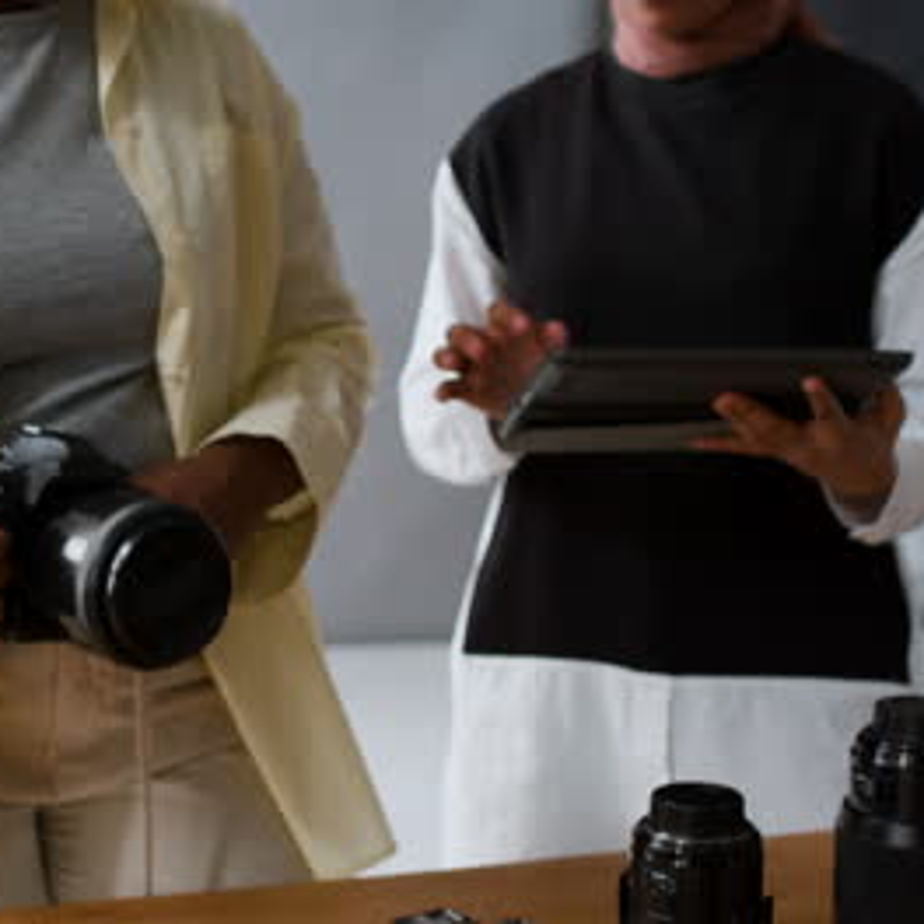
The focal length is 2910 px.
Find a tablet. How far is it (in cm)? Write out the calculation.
Location: (677, 393)
Edge pixels: (505, 418), (911, 358)
Size in the image = sqrt((911 - 505)^2 + (418 - 358)^2) = 410 px
Physical size ≈ 32.3 cm
Depth = focal length * physical size / size in the image = 2910 * 32.3 / 410 = 229.3 cm
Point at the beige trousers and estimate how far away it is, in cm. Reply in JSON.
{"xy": [117, 841], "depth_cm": 227.4}
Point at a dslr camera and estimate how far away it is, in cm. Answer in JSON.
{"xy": [89, 551], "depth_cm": 191.0}
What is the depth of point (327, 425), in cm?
236.3
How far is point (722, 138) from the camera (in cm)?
266.1
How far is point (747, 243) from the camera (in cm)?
261.9
